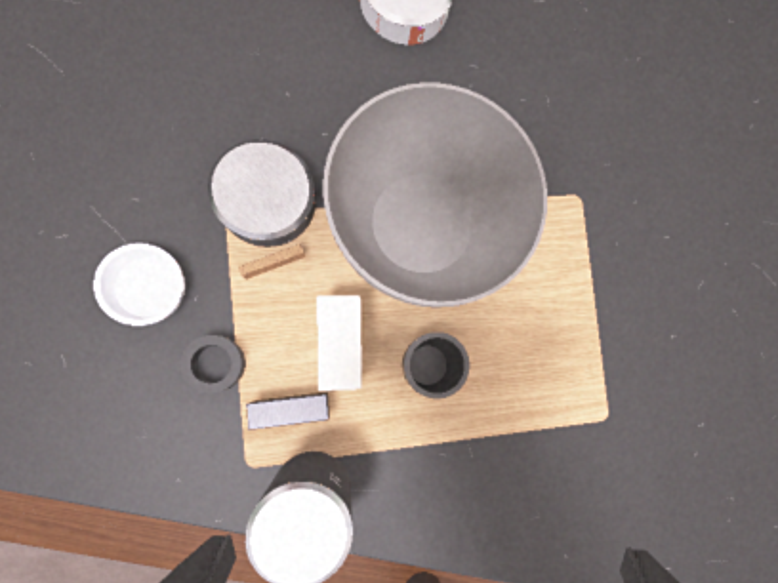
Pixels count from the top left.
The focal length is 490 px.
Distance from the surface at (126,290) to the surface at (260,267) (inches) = 4.4 inches
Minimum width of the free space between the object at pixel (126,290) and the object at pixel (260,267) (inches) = 1.8 inches
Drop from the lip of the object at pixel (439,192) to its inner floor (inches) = 3.2 inches
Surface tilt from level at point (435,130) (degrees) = 63 deg
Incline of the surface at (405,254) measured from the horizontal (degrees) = 1 deg
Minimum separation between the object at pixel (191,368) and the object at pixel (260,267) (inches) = 2.1 inches
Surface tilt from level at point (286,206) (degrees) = 0 deg
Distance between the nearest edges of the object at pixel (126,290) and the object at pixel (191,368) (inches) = 1.2 inches
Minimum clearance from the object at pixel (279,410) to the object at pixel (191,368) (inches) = 0.8 inches
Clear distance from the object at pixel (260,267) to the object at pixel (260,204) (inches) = 0.3 inches
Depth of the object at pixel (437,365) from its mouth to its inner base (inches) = 1.9 inches
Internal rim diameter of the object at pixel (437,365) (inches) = 1.8 inches
